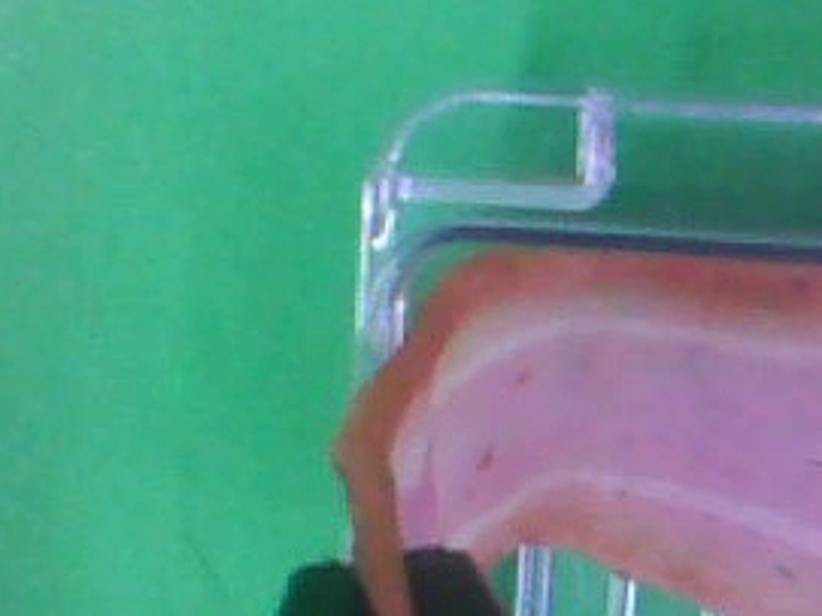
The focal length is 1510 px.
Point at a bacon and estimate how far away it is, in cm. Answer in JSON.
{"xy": [693, 465], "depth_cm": 17.3}
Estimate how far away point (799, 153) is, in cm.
17.9
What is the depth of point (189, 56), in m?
0.185
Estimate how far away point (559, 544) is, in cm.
17.7
